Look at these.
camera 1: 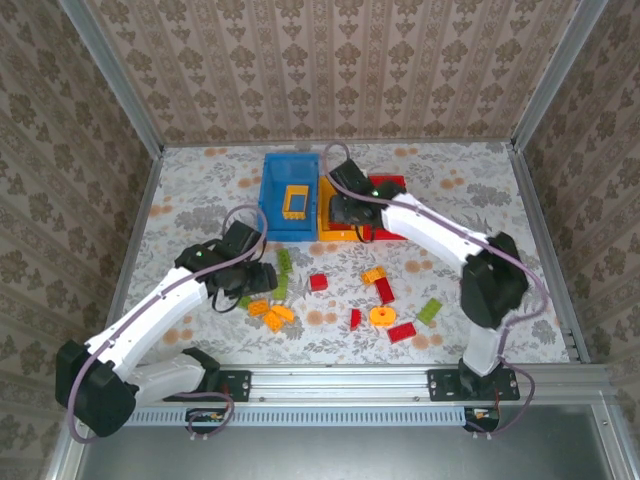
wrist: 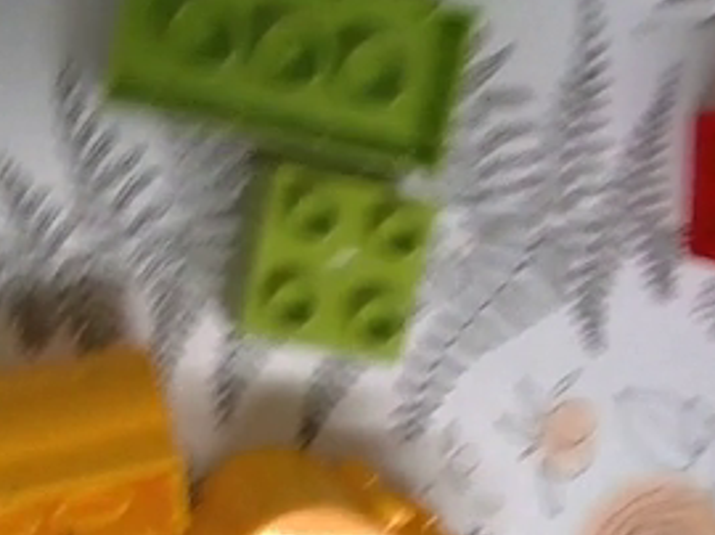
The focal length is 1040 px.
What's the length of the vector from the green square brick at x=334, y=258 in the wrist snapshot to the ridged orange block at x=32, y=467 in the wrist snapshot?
0.063 m

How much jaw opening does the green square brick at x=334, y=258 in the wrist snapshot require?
0.032 m

